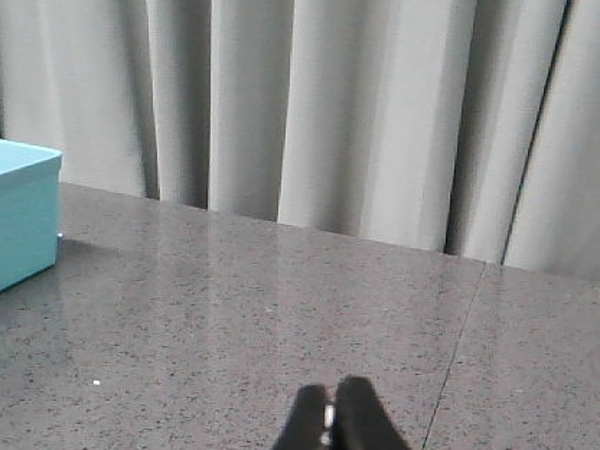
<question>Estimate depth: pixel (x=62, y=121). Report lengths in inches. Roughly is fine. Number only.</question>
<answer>32</answer>
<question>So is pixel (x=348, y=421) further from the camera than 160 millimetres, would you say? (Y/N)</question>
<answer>N.</answer>
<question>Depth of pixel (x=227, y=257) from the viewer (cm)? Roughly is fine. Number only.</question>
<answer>67</answer>
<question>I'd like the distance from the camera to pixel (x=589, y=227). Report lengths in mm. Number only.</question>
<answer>681</answer>
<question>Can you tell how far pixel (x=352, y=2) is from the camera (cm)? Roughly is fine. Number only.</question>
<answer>69</answer>
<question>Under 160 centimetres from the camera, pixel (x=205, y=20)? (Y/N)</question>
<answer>Y.</answer>
